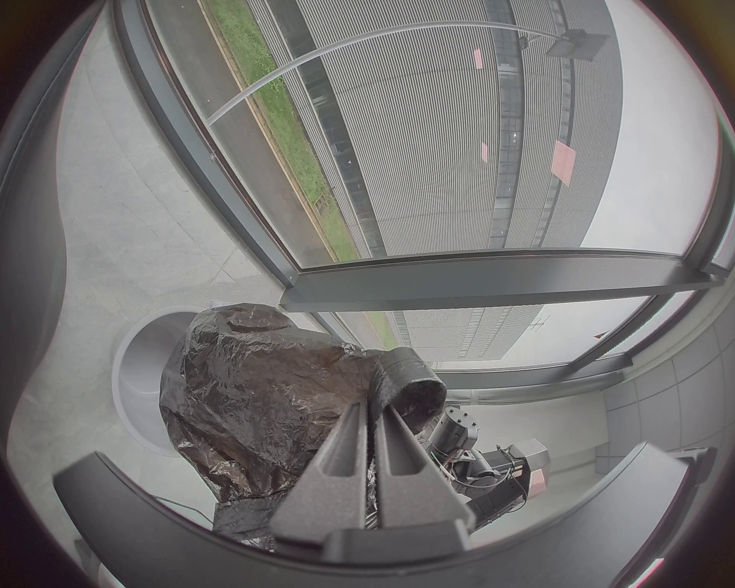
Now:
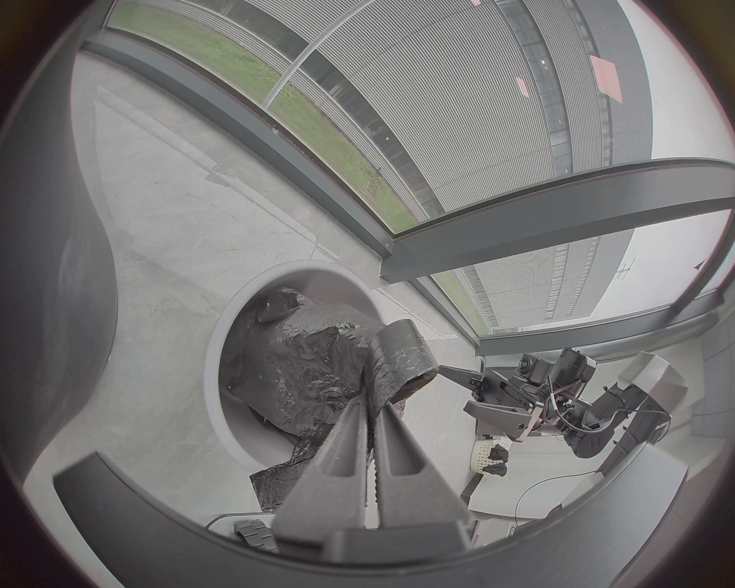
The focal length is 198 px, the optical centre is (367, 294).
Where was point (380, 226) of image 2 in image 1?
[288, 259]
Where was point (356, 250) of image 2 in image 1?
[260, 277]
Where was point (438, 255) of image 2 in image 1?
[328, 297]
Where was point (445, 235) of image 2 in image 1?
[340, 281]
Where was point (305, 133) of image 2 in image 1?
[238, 164]
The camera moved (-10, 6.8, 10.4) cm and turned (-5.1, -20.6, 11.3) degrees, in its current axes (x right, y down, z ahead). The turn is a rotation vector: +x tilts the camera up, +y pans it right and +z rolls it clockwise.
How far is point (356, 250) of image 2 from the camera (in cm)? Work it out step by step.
In image 1: (260, 277)
Lens distortion: too large to triangulate
Depth ≈ 61.3 cm
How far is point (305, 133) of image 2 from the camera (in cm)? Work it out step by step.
In image 1: (238, 164)
Lens distortion: too large to triangulate
Depth ≈ 40.3 cm
